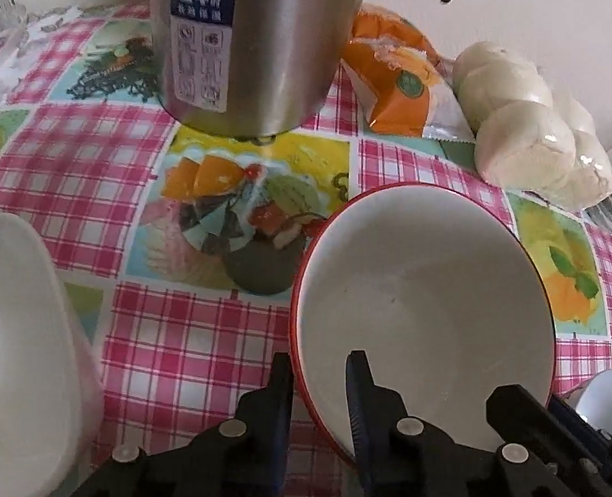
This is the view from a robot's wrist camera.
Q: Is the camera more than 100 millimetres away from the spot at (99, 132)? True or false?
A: True.
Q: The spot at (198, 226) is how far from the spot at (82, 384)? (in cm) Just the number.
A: 10.7
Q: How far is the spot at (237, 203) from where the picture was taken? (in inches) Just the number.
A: 7.4
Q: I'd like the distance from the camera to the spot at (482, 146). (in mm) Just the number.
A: 216
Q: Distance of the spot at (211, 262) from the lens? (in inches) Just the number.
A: 6.7
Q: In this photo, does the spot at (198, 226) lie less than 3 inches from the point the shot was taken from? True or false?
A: False.
